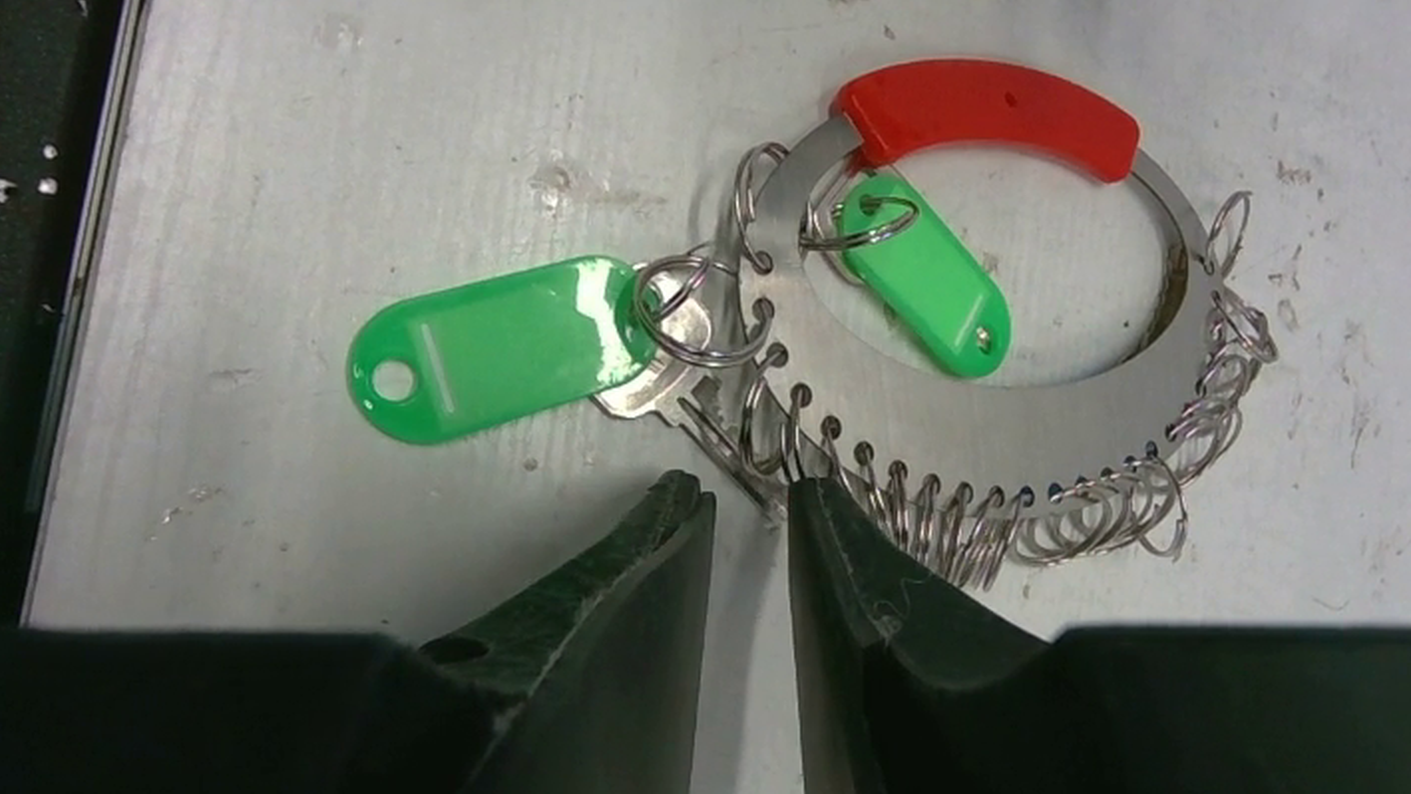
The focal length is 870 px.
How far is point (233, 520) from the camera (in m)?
0.12
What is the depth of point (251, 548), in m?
0.12
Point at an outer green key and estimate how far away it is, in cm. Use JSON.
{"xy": [492, 351], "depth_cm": 13.6}
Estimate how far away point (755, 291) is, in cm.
15.7
